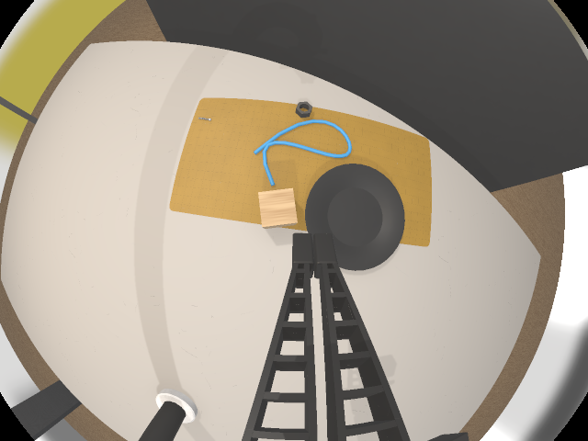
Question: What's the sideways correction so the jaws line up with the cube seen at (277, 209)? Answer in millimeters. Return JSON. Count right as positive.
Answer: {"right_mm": -31}

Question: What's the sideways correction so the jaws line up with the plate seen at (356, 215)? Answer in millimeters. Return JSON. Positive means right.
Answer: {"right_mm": 89}

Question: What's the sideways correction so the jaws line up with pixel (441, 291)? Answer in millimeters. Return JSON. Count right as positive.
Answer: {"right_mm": 278}

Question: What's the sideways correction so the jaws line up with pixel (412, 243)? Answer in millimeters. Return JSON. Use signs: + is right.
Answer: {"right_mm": 199}

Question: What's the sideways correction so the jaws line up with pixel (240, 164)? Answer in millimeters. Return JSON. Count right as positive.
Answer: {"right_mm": -97}

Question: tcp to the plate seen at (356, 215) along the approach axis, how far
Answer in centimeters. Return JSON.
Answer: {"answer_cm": 18.4}

